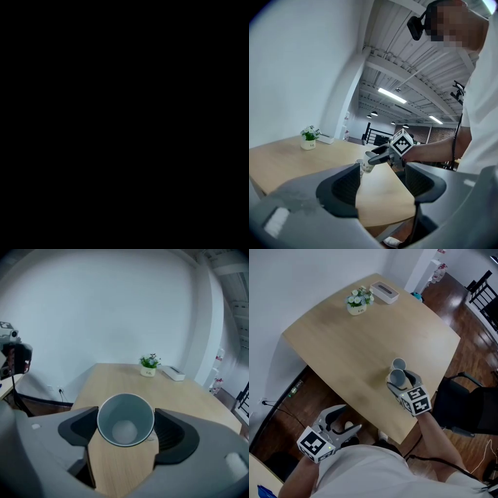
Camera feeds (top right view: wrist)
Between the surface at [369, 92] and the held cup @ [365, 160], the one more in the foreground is the held cup @ [365, 160].
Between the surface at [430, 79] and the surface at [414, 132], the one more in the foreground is the surface at [430, 79].
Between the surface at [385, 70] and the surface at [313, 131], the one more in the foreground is the surface at [313, 131].
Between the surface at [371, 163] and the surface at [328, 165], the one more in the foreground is the surface at [371, 163].
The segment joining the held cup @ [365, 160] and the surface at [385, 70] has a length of two hundred sixteen centimetres.
